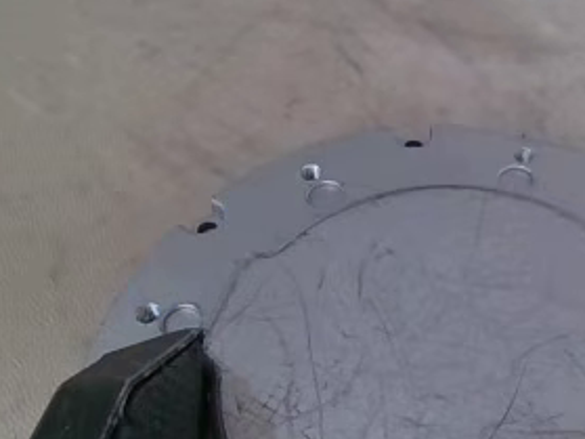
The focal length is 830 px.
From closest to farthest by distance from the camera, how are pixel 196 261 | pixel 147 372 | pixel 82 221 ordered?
pixel 147 372 < pixel 196 261 < pixel 82 221

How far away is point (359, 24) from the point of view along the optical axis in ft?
0.601

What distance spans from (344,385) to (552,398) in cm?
2.4

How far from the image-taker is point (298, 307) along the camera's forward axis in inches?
4.08

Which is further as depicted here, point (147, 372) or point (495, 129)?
point (495, 129)

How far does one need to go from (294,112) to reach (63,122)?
46 millimetres

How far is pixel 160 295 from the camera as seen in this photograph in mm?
110

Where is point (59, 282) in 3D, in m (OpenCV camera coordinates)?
(-0.040, 0.011, 0.149)

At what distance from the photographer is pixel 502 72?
171mm

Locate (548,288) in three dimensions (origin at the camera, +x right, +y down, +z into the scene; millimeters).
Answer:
(33, 9, 102)

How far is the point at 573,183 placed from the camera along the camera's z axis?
11.4 centimetres

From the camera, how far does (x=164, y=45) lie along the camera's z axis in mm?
185

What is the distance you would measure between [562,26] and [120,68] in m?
0.095

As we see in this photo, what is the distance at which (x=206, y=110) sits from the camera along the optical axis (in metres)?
0.172

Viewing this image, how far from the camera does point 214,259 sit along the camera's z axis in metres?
0.113

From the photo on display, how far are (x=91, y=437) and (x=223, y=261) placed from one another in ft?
0.140

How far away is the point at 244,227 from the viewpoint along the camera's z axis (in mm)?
115

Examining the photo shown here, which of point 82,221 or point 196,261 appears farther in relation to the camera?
point 82,221

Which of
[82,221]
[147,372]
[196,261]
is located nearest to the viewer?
[147,372]

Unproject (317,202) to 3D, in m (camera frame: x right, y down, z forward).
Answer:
(0.004, -0.002, 0.117)

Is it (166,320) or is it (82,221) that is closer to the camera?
(166,320)

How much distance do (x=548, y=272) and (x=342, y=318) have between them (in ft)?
0.089

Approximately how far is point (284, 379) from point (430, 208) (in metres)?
0.032
